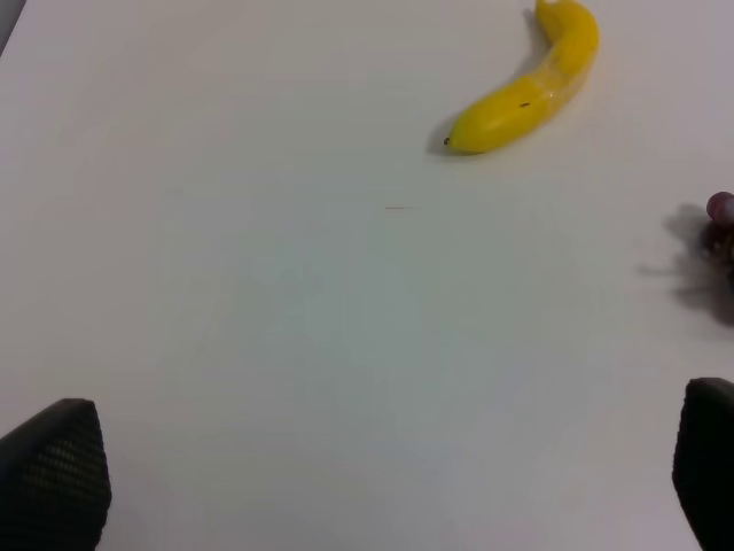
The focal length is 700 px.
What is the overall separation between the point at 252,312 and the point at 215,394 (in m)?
0.053

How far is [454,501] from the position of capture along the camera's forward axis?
35.5cm

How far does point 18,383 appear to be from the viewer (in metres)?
0.381

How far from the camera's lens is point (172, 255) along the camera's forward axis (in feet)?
1.408

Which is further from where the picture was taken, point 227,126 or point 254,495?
point 227,126

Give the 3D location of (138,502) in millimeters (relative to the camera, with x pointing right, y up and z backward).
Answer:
(-115, -111, -349)

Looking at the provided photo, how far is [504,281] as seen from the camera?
0.427 metres

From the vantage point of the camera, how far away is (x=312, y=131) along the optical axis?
48.9cm

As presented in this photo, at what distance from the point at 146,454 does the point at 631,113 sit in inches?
15.57

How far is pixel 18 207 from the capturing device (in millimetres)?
445

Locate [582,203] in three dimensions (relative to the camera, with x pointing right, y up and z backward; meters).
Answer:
(0.139, 0.048, -0.461)

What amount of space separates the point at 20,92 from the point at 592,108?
0.408 meters

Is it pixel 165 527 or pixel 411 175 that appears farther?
pixel 411 175

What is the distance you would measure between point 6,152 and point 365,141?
0.784 ft

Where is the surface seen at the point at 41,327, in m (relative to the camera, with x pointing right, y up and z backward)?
(-0.186, -0.029, -0.400)

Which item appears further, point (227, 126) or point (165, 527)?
point (227, 126)

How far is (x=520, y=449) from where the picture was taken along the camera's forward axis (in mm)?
371

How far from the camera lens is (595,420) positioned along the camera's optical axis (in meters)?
0.381

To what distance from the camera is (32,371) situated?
38.5 centimetres

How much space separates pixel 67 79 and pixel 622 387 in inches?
16.84

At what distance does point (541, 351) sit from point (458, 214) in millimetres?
107
